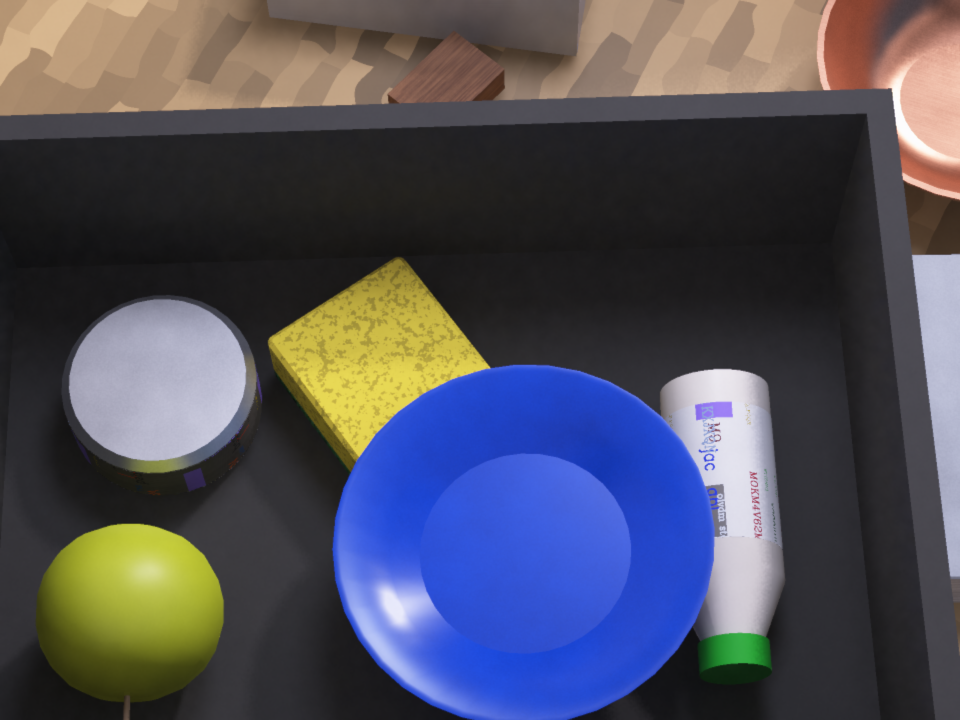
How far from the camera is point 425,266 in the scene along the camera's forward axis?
1078 mm

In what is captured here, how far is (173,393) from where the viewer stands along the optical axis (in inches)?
39.92

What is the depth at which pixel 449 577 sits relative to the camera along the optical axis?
972 mm

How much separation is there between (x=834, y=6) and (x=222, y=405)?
1.118 ft

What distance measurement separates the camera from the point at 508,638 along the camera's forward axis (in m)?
0.959

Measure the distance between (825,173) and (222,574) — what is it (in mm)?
315

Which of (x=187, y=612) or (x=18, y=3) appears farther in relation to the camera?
(x=18, y=3)

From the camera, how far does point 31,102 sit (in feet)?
3.674

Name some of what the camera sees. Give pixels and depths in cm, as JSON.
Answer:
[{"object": "can", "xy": [162, 395], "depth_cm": 101.4}]

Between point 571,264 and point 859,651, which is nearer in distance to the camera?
point 859,651

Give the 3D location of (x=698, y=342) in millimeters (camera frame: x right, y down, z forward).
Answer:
(99, -8, 1060)

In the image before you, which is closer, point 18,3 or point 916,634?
point 916,634

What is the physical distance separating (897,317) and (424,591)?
0.734ft

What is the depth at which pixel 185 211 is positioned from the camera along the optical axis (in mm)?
1034

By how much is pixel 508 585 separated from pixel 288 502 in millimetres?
118

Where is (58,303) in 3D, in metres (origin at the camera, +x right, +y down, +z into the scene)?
(-0.193, -0.026, 1.072)

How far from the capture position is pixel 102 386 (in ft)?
3.333

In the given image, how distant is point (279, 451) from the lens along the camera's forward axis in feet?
3.412
